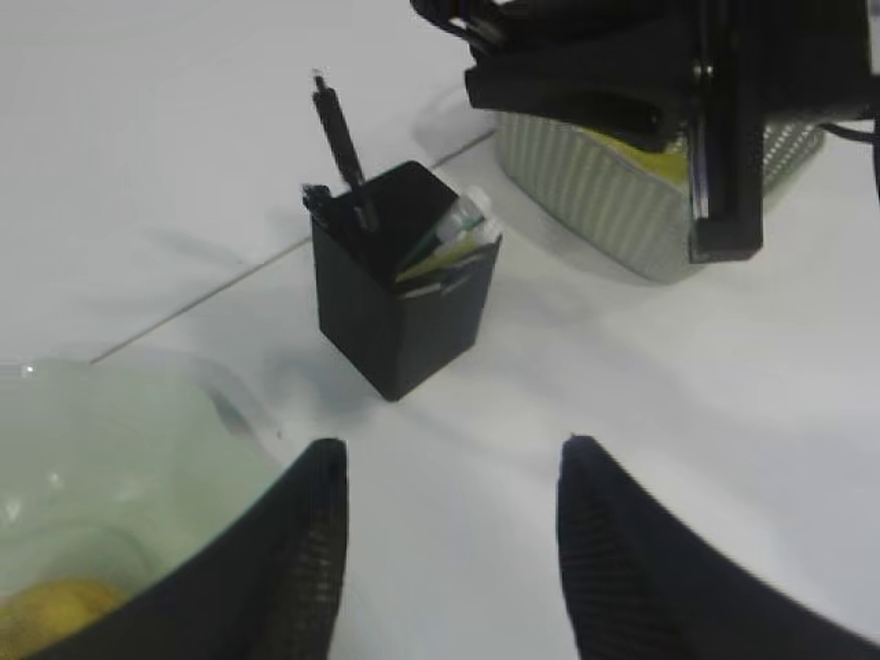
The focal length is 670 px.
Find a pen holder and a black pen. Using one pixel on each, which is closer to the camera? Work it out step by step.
Pen holder: pixel (395, 333), depth ≈ 34.9 cm
Black pen: pixel (325, 99), depth ≈ 31.7 cm
Depths: 31.7 < 34.9
Closer to the camera: black pen
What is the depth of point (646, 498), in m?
0.094
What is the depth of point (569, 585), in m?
0.111
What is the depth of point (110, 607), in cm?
28.3
